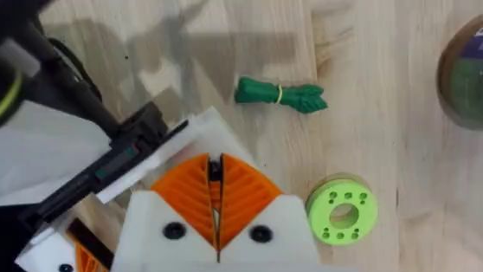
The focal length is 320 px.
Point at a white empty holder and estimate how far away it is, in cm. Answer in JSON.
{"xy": [188, 138], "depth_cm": 18.4}
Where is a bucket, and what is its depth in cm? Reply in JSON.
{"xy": [465, 78], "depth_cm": 32.6}
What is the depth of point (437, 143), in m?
0.40
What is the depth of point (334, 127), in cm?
38.5
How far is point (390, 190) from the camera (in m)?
0.41
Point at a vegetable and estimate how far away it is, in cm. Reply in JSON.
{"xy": [281, 93], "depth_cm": 34.4}
